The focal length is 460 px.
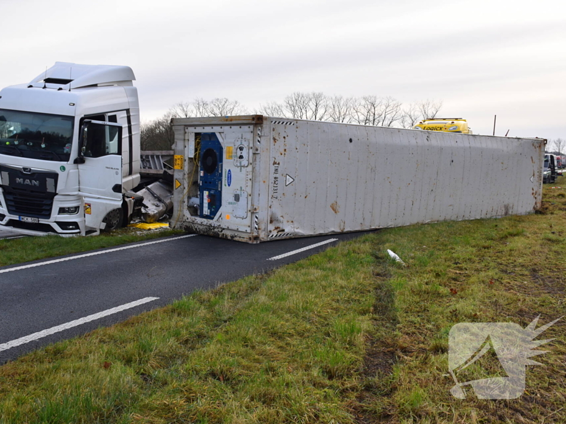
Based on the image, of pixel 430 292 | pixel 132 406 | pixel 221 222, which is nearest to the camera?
pixel 132 406

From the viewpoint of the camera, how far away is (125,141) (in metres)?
11.6

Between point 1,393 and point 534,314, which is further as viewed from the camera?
point 534,314

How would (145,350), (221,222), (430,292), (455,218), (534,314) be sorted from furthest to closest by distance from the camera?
(455,218), (221,222), (430,292), (534,314), (145,350)

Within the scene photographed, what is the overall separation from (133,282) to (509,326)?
499 cm

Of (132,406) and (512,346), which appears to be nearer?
(132,406)

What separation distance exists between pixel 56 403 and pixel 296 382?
5.60 feet

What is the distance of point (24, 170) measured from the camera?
970cm

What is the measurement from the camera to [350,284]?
6.41 meters

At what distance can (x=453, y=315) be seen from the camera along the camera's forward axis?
5.11 meters

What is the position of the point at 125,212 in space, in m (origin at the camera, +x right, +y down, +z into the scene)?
(-4.08, 0.02, 11.69)

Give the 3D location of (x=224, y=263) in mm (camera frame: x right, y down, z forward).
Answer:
(-1046, 922, 8119)

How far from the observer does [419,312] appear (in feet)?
17.5

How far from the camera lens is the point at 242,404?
3223mm

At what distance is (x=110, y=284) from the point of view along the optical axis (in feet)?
21.7

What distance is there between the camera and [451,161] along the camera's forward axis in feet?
43.2

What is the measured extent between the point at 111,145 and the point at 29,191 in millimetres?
2068

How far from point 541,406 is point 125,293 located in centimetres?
494

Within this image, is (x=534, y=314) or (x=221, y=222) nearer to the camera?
(x=534, y=314)

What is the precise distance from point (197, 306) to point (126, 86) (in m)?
8.58

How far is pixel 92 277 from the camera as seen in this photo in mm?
6966

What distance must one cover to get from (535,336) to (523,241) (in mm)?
5229

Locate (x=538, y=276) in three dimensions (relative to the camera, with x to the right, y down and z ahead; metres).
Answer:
(3.69, 0.93, 6.66)
